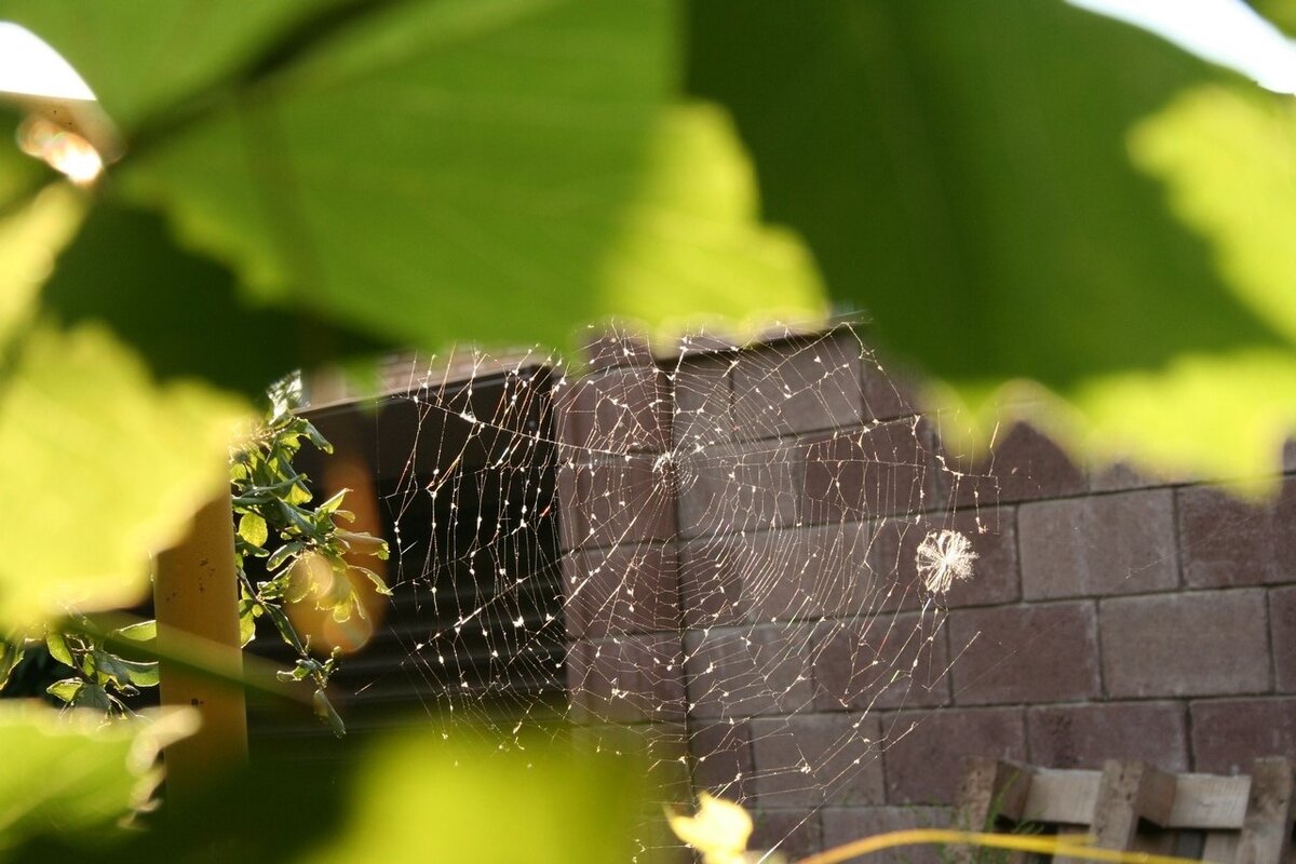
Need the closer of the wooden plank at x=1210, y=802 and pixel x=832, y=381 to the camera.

The wooden plank at x=1210, y=802

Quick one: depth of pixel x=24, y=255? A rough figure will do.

3 ft

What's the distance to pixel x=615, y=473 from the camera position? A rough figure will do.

21 ft

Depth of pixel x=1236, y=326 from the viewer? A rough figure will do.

3 ft

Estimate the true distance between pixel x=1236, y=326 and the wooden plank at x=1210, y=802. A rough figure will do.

12 ft

